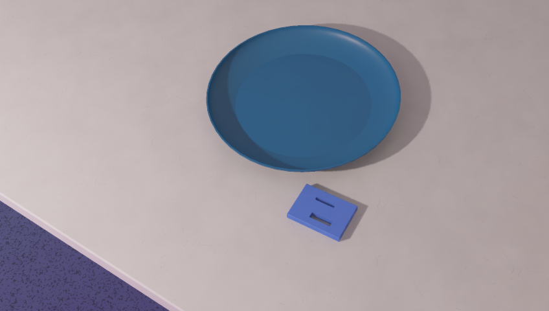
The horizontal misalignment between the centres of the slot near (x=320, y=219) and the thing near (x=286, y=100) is 0.180 meters.
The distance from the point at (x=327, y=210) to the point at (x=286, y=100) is 0.178 meters.
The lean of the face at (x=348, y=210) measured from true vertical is 90°.
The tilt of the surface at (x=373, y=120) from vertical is 72°.
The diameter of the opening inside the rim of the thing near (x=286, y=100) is 0.244 meters.
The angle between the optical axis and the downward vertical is 36°.
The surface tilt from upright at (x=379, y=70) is 61°.
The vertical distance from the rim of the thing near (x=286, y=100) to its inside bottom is 0.021 meters.
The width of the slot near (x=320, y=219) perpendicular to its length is 0.007 meters.
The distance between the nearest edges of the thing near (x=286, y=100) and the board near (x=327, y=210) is 0.014 meters.
